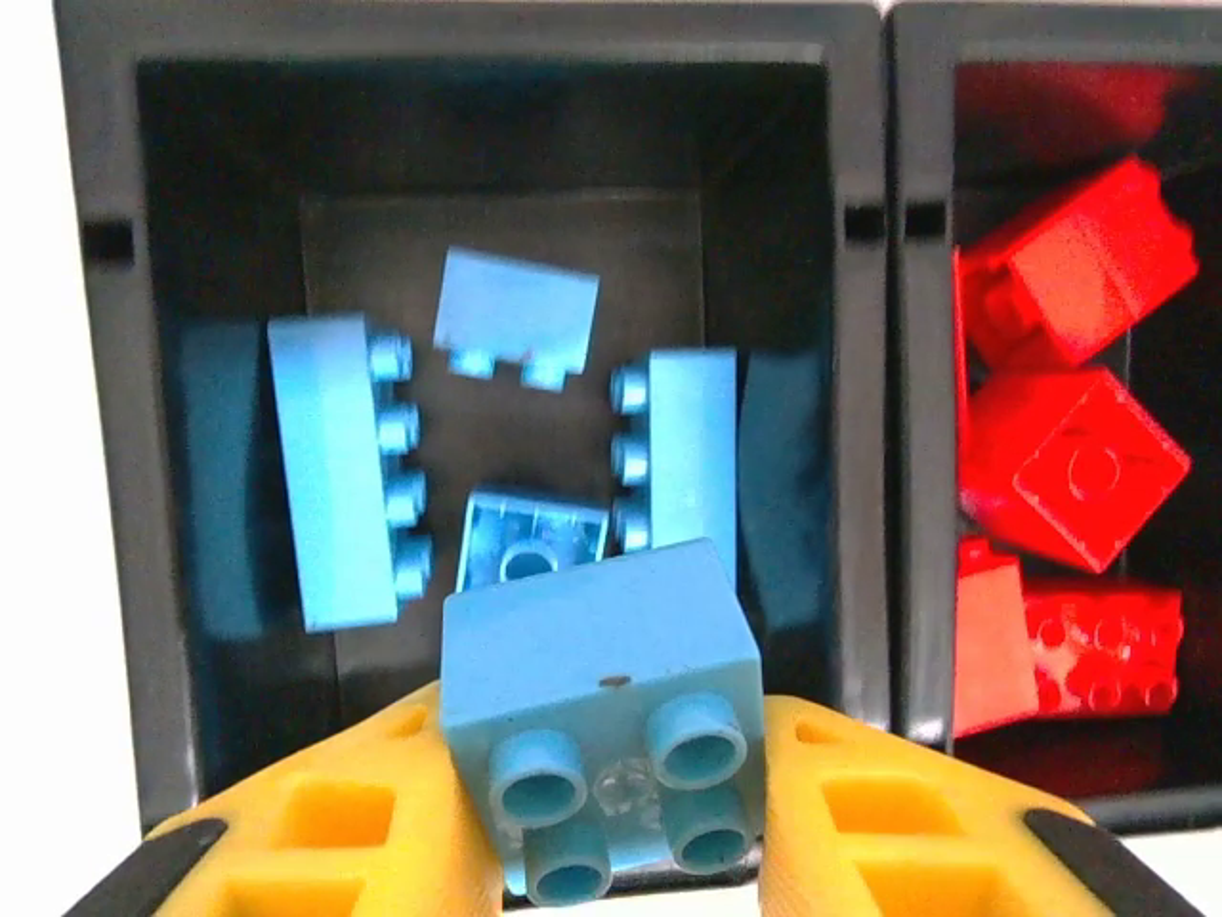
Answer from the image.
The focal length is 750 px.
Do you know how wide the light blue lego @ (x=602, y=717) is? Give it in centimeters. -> Roughly 3.2 cm
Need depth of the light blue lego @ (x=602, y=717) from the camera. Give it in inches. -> Roughly 2.9 in
